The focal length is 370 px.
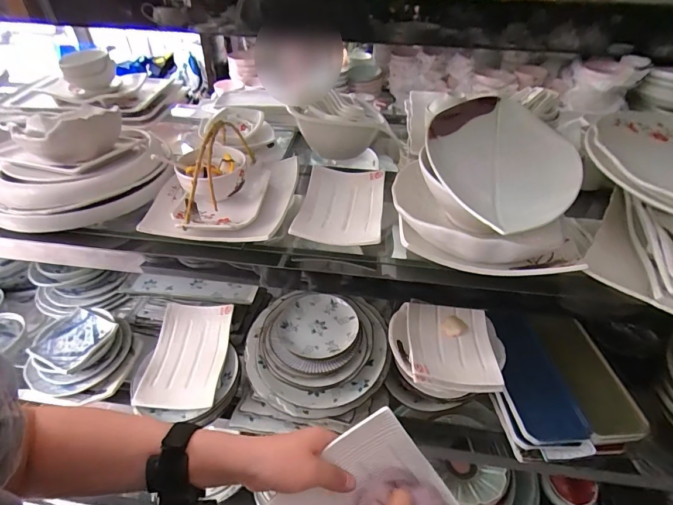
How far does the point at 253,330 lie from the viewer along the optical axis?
799 millimetres

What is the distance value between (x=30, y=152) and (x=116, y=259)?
242 millimetres

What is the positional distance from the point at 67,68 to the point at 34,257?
55.5cm

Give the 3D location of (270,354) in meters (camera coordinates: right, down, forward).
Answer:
(-0.122, 0.187, 0.685)

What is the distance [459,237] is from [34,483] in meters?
0.520

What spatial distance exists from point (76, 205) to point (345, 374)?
1.746ft

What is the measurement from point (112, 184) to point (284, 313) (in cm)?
37.7

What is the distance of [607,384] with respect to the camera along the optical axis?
0.658 metres

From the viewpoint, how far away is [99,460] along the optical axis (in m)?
0.323

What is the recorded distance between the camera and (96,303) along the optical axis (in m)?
0.904

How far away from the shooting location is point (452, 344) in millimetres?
664

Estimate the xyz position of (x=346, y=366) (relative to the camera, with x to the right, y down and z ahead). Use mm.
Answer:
(18, 204, 670)

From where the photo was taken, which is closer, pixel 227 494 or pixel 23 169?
pixel 23 169

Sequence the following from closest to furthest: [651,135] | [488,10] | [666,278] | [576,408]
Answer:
1. [666,278]
2. [651,135]
3. [576,408]
4. [488,10]

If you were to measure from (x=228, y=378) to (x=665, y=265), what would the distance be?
74.3 cm

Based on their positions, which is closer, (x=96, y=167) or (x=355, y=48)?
(x=96, y=167)

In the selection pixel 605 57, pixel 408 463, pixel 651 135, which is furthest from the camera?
pixel 605 57

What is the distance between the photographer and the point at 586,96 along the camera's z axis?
168.2cm

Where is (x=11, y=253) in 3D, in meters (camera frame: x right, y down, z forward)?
(-0.576, 0.002, 0.661)

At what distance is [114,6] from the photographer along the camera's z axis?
480 mm

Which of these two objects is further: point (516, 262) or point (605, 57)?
point (605, 57)

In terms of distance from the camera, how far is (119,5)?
476 millimetres

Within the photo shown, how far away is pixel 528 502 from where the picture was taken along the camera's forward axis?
0.964m
